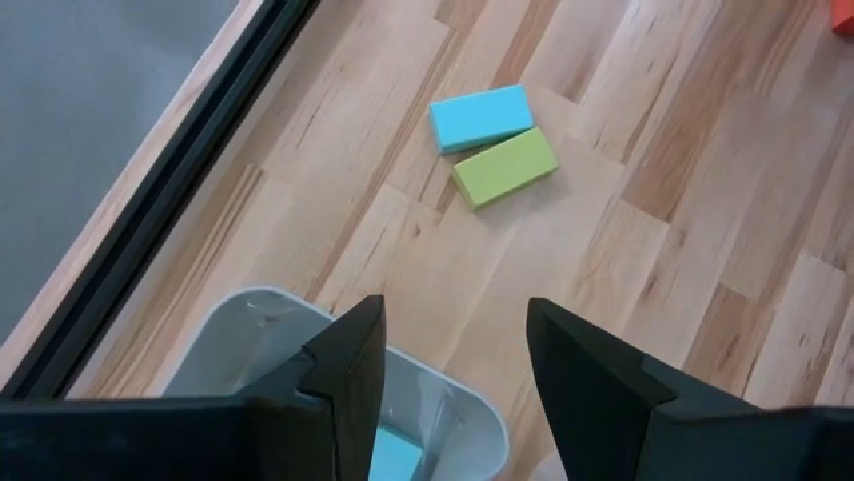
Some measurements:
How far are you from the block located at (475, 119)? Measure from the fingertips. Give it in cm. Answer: 18.7 centimetres away.
